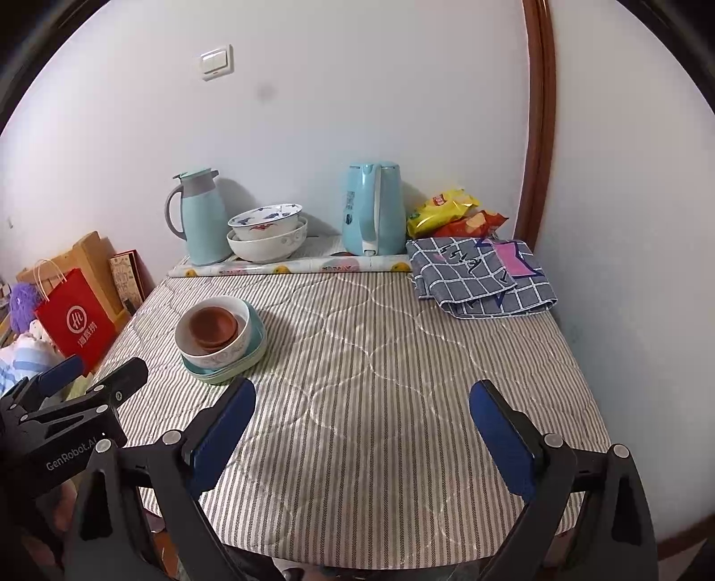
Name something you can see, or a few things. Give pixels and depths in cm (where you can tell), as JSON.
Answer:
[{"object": "white bowl", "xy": [215, 351]}, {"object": "brown bowls", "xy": [211, 329], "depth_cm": 36.9}]

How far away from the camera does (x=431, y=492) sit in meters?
0.242

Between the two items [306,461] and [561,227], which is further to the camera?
[561,227]

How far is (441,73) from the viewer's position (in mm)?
458

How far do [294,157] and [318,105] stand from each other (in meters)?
0.149

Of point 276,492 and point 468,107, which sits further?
point 468,107

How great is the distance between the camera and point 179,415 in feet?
1.010

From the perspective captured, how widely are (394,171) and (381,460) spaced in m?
0.509

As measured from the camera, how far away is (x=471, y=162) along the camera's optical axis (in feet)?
1.963

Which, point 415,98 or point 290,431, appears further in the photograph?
point 415,98

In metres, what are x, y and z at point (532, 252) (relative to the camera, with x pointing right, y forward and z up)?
(0.494, 0.683, 0.153)

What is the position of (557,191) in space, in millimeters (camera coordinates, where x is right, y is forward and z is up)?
(486, 520, 283)

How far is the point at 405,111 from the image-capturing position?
529mm

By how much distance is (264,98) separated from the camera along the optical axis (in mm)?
495

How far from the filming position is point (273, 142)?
0.570 metres

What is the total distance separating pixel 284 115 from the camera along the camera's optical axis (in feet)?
1.730

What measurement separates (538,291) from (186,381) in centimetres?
63.0

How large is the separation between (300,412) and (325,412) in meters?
0.031
